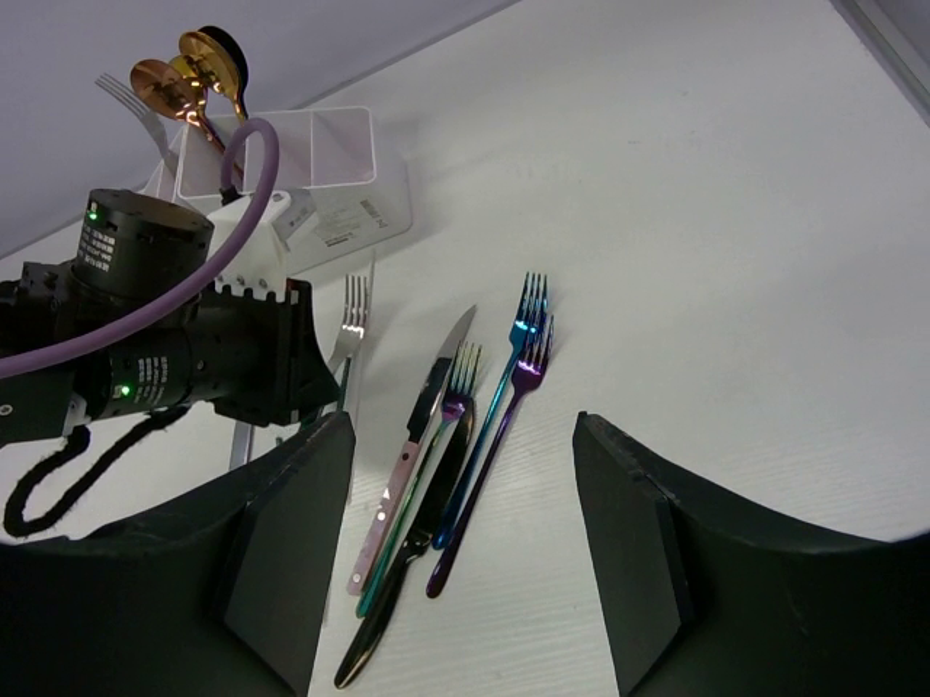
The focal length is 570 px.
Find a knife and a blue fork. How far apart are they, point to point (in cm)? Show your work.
Knife: at (427, 400), depth ≈ 44.3 cm
Blue fork: at (534, 301), depth ≈ 44.0 cm
Offset across the image ≈ 11.1 cm
Depth offset = 44.3 - 44.0 = 0.3 cm
Distance = √(offset across the image² + depth offset²) = √(11.1² + 0.3²) = 11.1 cm
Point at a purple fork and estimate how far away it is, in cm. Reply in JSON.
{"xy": [538, 349], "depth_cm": 42.3}
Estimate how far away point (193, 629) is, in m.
0.065
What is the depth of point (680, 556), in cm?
7.5
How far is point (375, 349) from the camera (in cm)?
48.6
